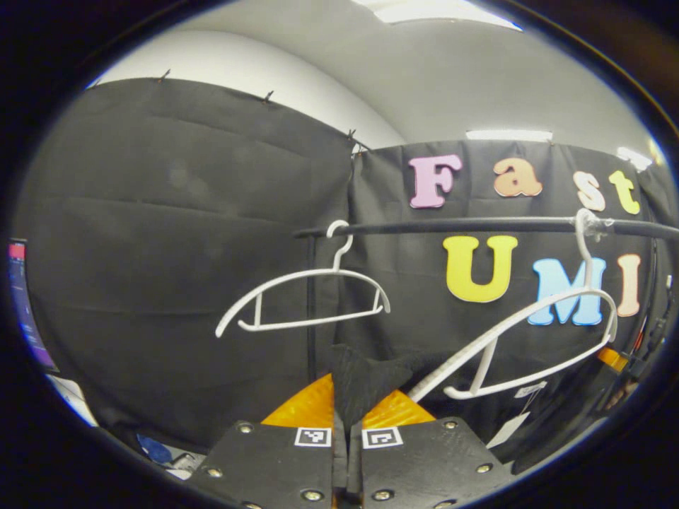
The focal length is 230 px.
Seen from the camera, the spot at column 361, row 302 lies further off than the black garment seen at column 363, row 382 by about 959 mm.
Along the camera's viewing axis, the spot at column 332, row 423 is 69 mm out.
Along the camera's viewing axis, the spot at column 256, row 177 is 830 mm out.
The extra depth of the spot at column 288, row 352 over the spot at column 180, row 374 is 340 mm.
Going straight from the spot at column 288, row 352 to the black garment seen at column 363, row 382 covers 936 mm.
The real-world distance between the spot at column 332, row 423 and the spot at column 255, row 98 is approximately 1262 mm.
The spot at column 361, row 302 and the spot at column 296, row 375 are 514 mm apart.
